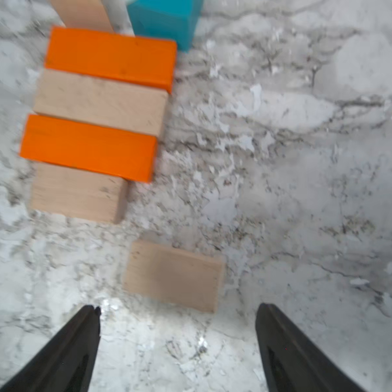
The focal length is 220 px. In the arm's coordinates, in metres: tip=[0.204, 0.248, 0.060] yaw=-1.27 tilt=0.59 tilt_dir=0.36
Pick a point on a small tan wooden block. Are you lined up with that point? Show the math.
Small tan wooden block: at (172, 275)
Where the gripper would land: (174, 292)
Offset right in the picture ≈ -0.001 m
Offset up in the picture ≈ 0.010 m
Picture right, in the arm's axes = (cos(yaw), sin(yaw)) = (cos(-1.27), sin(-1.27)) = (0.296, -0.955)
Picture up, in the arm's axes = (-sin(yaw), cos(yaw)) = (0.955, 0.296)
Move = offset right × picture right + offset up × picture up = -0.001 × (0.296, -0.955) + 0.010 × (0.955, 0.296) = (0.009, 0.004) m
Goal = tip + move = (0.204, 0.248) + (0.009, 0.004) = (0.213, 0.252) m
Distance to move = √(0.009² + 0.004²) = 0.010 m
Lined up (within 0.02 m)? 0.010 < 0.02, so yes
